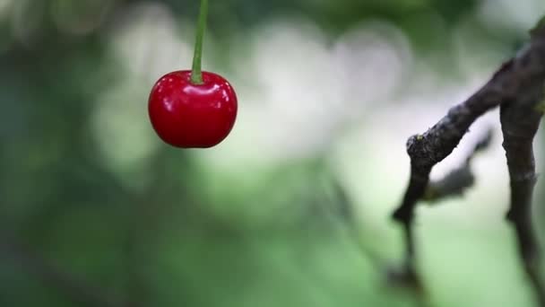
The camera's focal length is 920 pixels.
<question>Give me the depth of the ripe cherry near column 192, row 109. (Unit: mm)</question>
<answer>Its depth is about 218 millimetres.</answer>
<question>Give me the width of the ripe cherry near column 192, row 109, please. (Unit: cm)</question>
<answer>Close to 2.1 centimetres.</answer>
